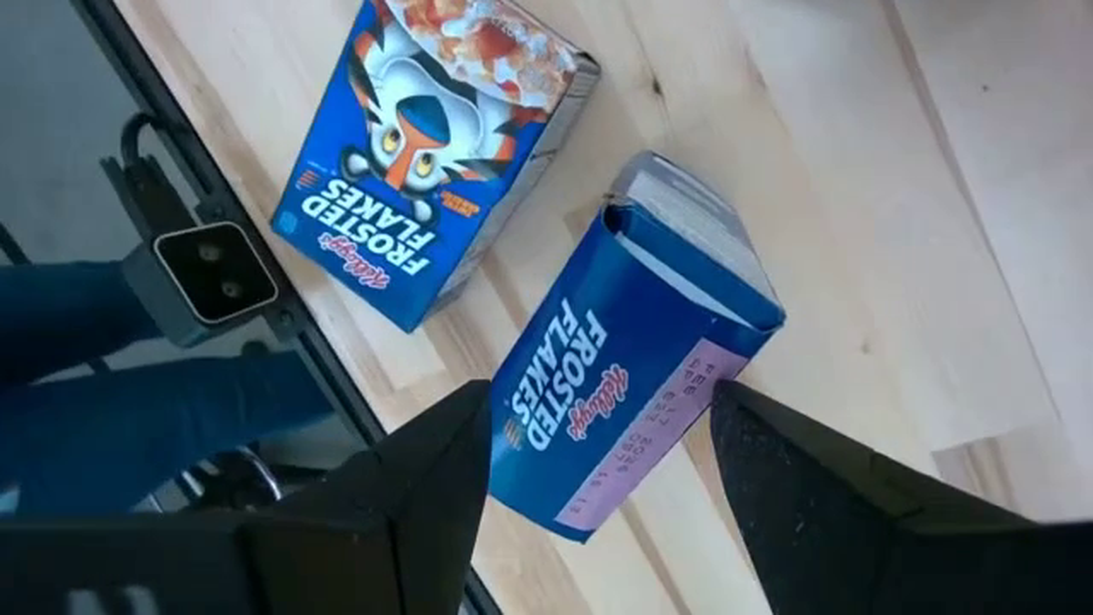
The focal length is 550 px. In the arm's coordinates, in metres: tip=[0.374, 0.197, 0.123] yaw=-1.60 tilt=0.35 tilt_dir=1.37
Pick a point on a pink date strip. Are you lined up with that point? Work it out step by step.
Pink date strip: at (683, 410)
Where the gripper would land: (603, 404)
Offset right in the picture: about 0.015 m
Offset up in the picture: about 0.000 m
Picture right, in the arm's axes = (cos(yaw), sin(yaw)) = (cos(-1.60), sin(-1.60)) = (-0.029, -1.000)
Picture up, in the arm's axes = (-sin(yaw), cos(yaw)) = (1.000, -0.029)
Move = offset right * picture right + offset up * picture up = 0.015 * (-0.029, -1.000) + 0.000 * (1.000, -0.029) = (0.000, -0.015) m
Target = tip + move = (0.374, 0.197) + (0.000, -0.015) = (0.374, 0.182) m
Distance to move = sqrt(0.000^2 + (-0.015)^2) = 0.015 m
Lined up (within 0.02 m)? 0.015 < 0.02, so yes
